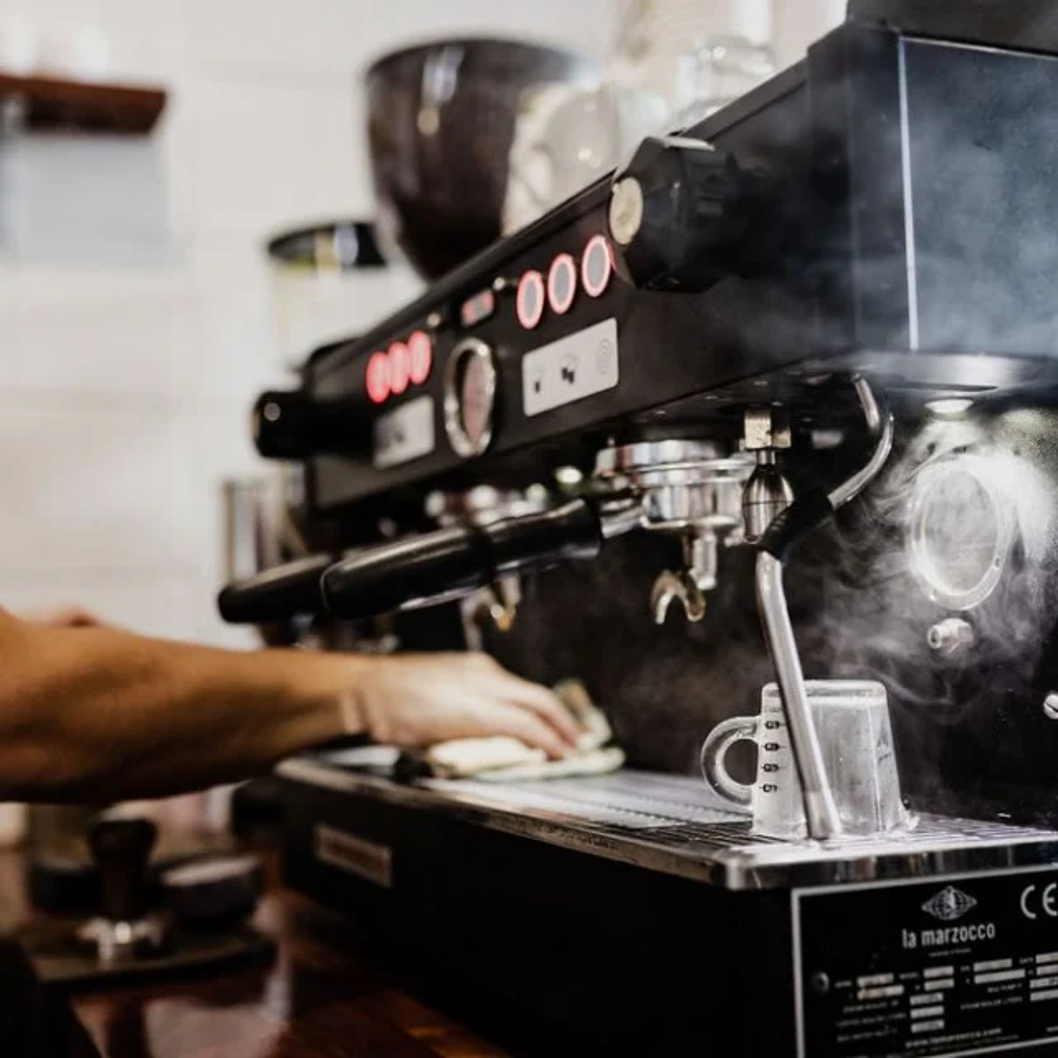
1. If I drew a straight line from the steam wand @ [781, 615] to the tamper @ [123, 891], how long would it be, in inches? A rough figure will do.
approximately 24 in
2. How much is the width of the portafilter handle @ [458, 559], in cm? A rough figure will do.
approximately 3 cm
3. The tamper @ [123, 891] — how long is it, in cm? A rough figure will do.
approximately 9 cm
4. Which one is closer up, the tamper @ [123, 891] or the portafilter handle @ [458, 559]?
the portafilter handle
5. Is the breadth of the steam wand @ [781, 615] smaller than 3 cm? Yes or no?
yes
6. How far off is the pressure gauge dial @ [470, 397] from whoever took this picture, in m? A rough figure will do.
approximately 1.30 m
